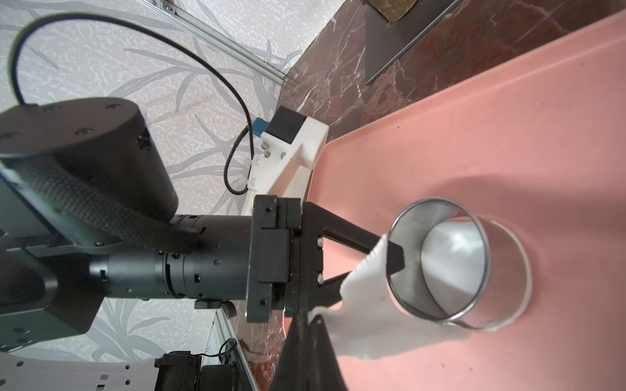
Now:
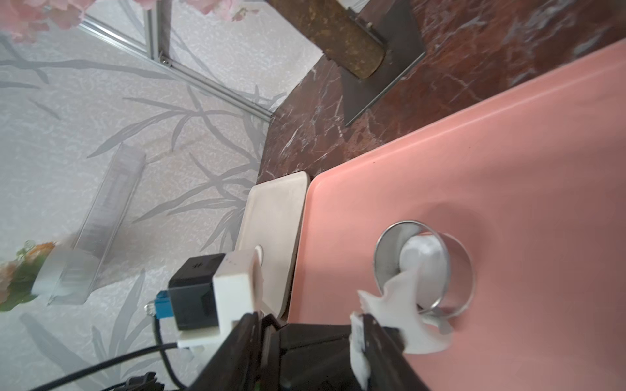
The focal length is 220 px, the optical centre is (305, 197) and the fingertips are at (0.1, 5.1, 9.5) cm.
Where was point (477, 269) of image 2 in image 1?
[535, 270]
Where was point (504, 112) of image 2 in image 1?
[611, 46]
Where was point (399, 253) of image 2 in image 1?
[422, 241]
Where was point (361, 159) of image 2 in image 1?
[382, 122]
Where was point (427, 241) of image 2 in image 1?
[463, 229]
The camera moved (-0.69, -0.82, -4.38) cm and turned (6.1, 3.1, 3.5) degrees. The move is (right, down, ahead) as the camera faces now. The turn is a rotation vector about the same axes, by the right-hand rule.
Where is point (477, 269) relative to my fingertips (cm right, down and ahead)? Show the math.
Same point in image 1: (535, 270)
Lens distortion: small
Corrected for the turn = (535, 270) rotated by (-6.1, -3.1, -3.5) degrees = (524, 278)
Parallax in x = 524 - 477 = 47 px
Pixels from centre = 524 - 305 = 219 px
Depth = (focal length * move right - pixels from centre * move ahead) / parallax = (220 * (-0.69) - 219 * (-4.38)) / 47 = (-151.8 - (-959.22)) / 47 = 807.42 / 47 = 17.2 cm
Right of the camera ~ 13.5 cm
Down from the camera ~ 5.3 cm
From the fingertips = (right, down, depth) - fingertips = (13.5, 5.3, 17.2) - (0.1, 5.1, 9.5) = (13.4, 0.2, 7.7) cm
Between the fingers? no
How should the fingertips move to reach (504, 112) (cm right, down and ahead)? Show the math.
Same point in image 1: (611, 46)
Lens distortion: small
Corrected for the turn = (611, 46) rotated by (-6.1, -3.1, -3.5) degrees = (553, 71)
Parallax in x = 553 - 504 = 49 px
Pixels from centre = 553 - 305 = 248 px
Depth = (focal length * move right - pixels from centre * move ahead) / parallax = (220 * (-0.69) - 248 * (-4.38)) / 49 = (-151.8 - (-1086.24)) / 49 = 934.44 / 49 = 19.1 cm
Right of the camera ~ 17.3 cm
Down from the camera ~ -6.9 cm
From the fingertips = (right, down, depth) - fingertips = (17.3, -6.9, 19.1) - (0.1, 5.1, 9.5) = (17.2, -12.0, 9.6) cm
Between the fingers? no
